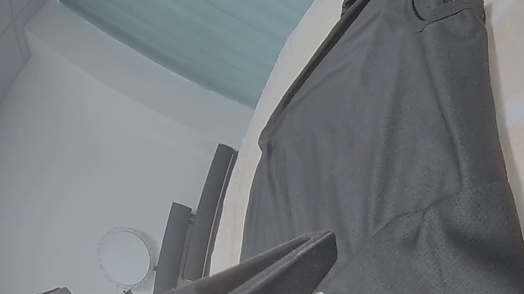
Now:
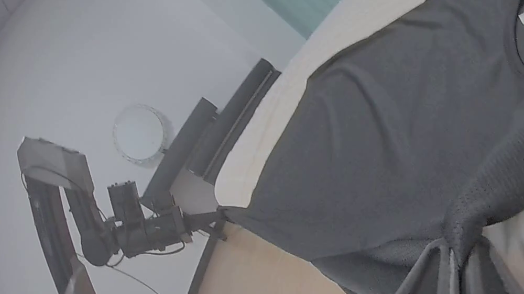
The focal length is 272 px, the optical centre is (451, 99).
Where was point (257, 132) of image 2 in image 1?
[229, 226]
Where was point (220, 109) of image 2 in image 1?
[195, 208]
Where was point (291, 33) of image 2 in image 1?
[240, 109]
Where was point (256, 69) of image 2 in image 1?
[217, 156]
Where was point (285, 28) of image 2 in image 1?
[233, 106]
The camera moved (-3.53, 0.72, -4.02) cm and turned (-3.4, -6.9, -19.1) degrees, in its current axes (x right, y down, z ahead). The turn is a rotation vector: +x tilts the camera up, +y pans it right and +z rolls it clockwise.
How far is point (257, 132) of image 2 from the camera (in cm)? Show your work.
Same point in image 1: (229, 226)
Lens distortion: too large to triangulate
Depth by eye ~ 75.1 cm
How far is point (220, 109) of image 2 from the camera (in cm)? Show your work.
Same point in image 1: (195, 208)
Lens distortion: too large to triangulate
Depth by eye ~ 195.0 cm
